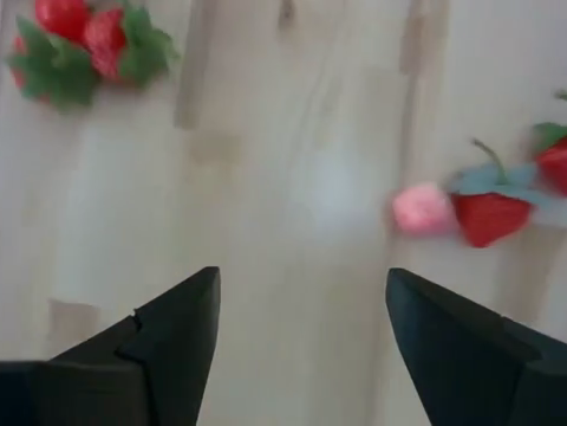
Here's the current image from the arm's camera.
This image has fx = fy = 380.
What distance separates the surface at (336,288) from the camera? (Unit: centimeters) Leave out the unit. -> 19.2
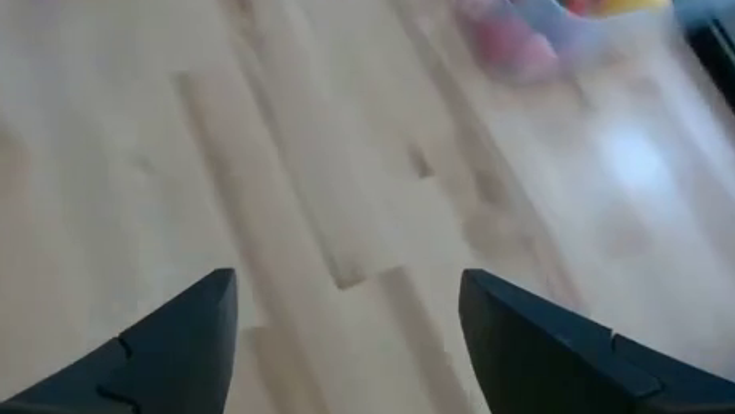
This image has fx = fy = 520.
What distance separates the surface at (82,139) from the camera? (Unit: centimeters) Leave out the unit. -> 26.9
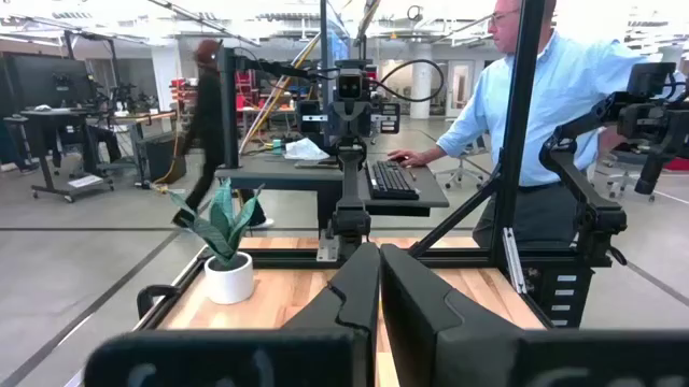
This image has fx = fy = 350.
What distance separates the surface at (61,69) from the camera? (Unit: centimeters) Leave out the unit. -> 434.2
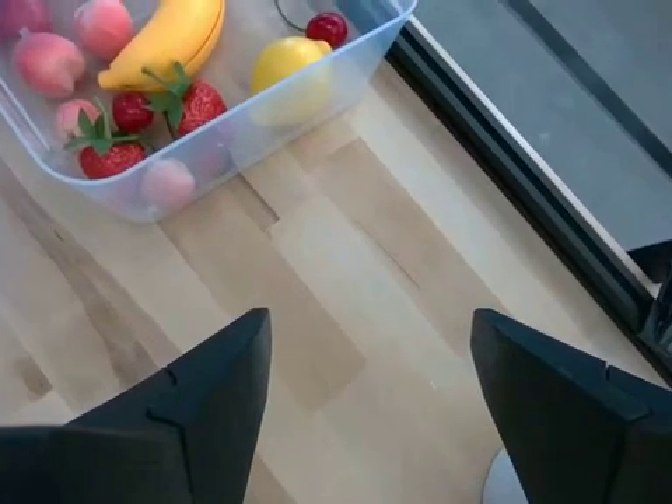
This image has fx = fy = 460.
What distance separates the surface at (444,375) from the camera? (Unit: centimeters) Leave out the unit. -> 26.0
